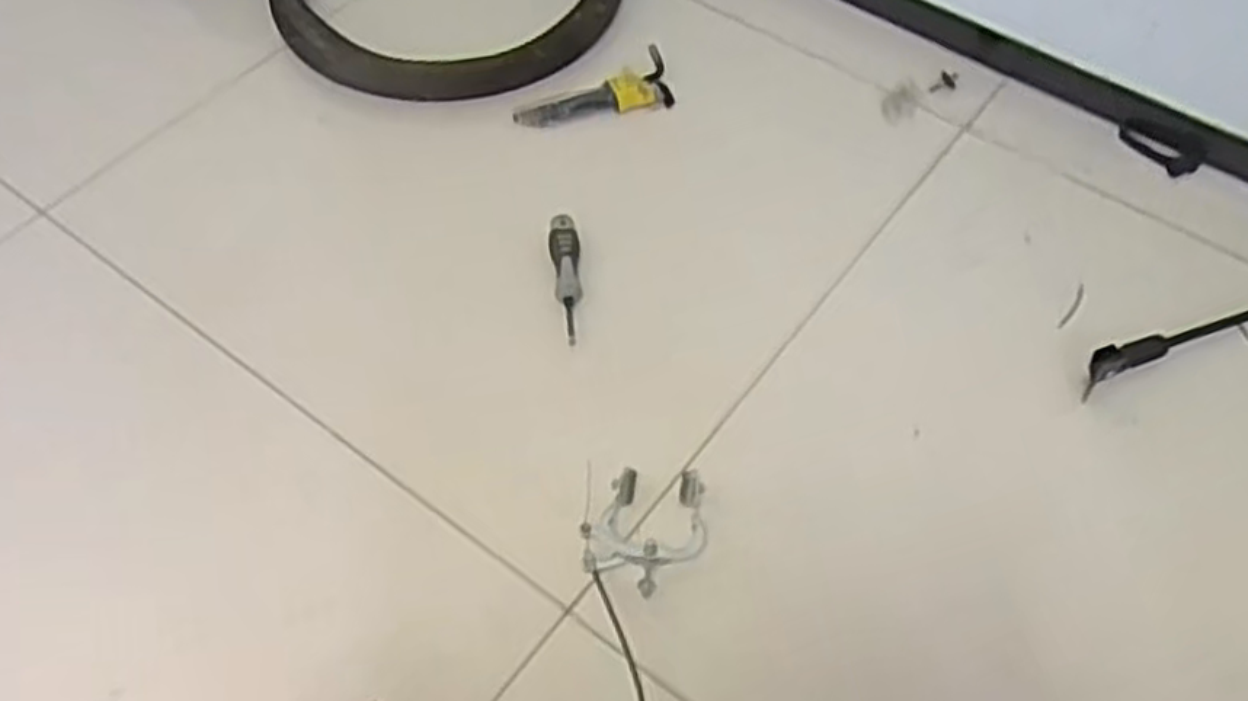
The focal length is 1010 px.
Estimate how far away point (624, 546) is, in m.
0.917
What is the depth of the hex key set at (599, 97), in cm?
125.4
